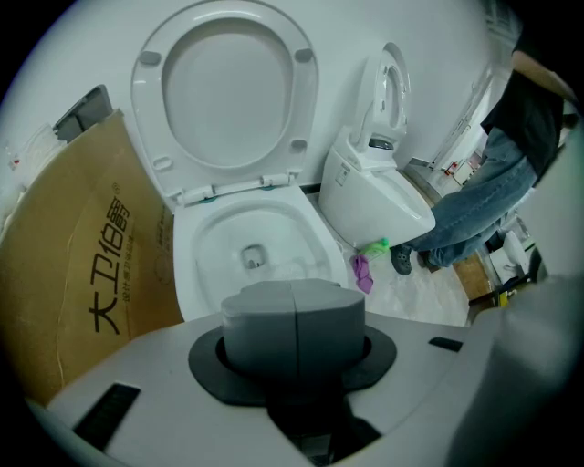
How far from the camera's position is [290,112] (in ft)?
0.752

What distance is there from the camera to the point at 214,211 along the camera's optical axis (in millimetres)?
314

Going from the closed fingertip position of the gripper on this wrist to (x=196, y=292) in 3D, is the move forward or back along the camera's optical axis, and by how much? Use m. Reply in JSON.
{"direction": "forward", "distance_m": 0.104}

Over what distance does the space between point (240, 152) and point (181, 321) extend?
1.979ft

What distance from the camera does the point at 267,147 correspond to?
0.280m

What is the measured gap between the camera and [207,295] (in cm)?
24.5

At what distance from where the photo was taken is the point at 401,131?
50.2cm

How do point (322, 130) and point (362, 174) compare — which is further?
point (322, 130)

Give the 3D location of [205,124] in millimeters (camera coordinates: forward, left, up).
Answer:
(193, 162, 212)

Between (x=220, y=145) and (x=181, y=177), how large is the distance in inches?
4.26

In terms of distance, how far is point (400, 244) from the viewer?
792 mm

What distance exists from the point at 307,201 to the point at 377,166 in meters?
0.473

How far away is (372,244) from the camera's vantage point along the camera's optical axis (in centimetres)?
64.8

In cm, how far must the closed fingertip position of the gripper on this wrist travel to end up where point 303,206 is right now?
29.3

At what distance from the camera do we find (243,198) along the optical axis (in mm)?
348

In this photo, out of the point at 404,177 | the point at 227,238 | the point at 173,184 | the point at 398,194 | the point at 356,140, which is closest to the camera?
the point at 173,184

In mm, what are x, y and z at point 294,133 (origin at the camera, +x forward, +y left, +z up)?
(270, -6, 233)

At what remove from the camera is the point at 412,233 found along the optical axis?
49.9 cm

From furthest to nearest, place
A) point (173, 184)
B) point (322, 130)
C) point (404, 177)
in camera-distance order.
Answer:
1. point (404, 177)
2. point (322, 130)
3. point (173, 184)

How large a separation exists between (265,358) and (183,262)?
27.2 centimetres

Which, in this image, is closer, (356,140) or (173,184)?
(173,184)

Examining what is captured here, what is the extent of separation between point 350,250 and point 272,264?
1.779 ft

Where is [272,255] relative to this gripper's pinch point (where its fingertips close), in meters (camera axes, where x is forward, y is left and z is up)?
(0.353, 0.073, -0.014)

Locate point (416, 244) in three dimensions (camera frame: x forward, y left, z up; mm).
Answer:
(690, -785, -55)

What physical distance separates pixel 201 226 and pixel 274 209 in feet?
0.662

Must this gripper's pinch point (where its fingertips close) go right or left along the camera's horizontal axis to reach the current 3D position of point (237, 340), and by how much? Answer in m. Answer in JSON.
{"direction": "left", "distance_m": 0.033}
